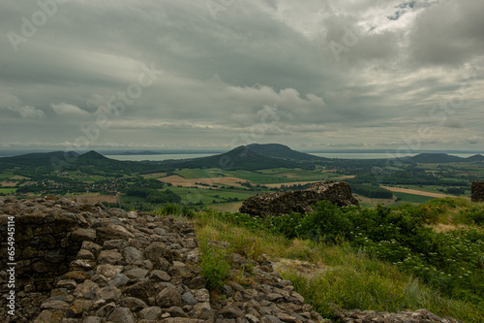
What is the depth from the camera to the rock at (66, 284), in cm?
334.6
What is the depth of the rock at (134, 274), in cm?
366.0
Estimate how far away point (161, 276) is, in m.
3.690
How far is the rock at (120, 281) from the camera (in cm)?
343.3
